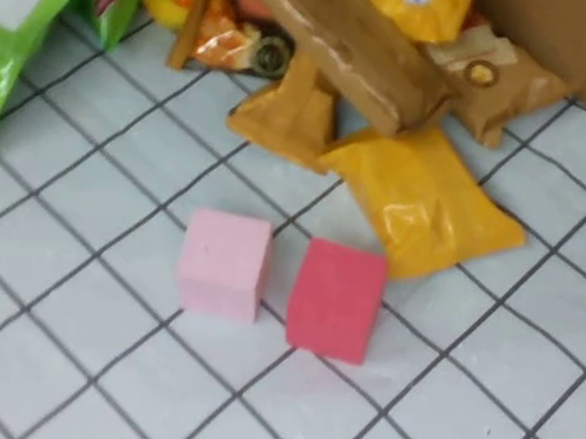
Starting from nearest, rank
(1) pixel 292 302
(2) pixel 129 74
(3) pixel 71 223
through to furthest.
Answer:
(1) pixel 292 302 → (3) pixel 71 223 → (2) pixel 129 74

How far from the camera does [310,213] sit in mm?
486

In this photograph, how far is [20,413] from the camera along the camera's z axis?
0.432 metres

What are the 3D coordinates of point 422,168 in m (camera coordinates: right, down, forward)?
(0.060, -0.024, 0.467)

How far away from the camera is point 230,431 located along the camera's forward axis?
0.431 m

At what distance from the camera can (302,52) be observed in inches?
19.04

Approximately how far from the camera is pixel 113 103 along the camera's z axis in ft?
1.688

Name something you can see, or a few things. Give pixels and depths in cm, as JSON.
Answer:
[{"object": "yellow packet", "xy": [422, 198], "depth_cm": 46.0}]

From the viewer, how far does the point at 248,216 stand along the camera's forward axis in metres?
0.483

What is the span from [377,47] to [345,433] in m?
0.179

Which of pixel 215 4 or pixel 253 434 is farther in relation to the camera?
pixel 215 4

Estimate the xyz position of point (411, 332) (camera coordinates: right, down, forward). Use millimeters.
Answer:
(53, 50, 456)

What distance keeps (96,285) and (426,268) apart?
15.0 cm

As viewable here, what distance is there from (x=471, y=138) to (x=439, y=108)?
37 millimetres

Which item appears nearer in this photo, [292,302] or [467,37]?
[292,302]

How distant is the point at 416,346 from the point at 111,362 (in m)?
0.134

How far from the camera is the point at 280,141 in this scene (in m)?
0.493

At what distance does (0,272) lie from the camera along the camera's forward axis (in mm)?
464
